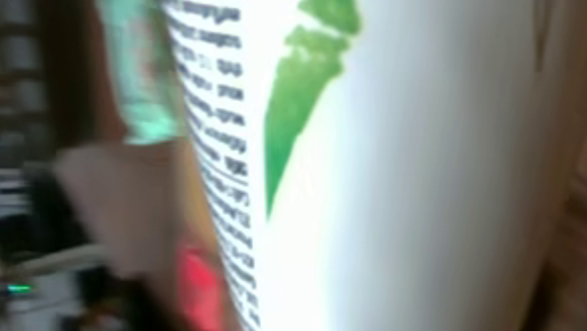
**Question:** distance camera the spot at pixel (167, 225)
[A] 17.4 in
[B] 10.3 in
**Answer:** A

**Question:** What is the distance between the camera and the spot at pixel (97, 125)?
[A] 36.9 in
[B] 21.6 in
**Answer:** B

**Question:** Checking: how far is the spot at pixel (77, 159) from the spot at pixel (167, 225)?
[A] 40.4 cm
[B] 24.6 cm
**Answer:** B

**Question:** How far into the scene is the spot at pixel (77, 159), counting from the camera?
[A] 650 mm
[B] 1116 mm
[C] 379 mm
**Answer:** A

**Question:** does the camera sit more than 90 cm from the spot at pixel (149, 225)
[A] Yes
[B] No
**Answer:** B

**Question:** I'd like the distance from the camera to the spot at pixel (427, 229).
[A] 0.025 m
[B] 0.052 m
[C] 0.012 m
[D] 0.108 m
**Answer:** B

